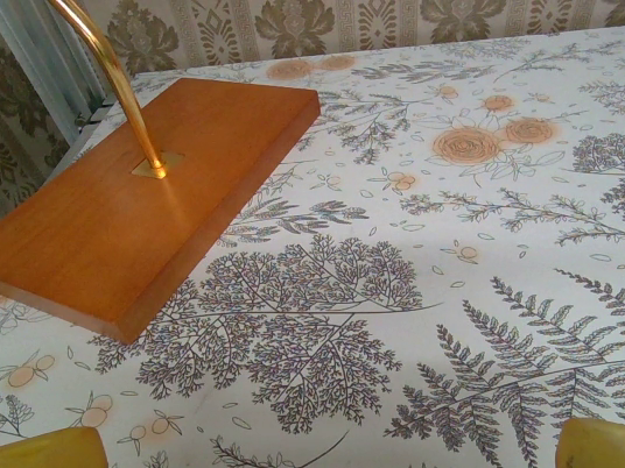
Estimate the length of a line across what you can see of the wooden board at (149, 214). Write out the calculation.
Actual size: about 21.8 cm
Endpoints: (34, 306), (307, 89)
Size in pixels = sqrt((307 - 34)^2 + (306 - 89)^2) = 349 px
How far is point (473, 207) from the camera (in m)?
0.243
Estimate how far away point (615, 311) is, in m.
0.189
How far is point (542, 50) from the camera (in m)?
0.351
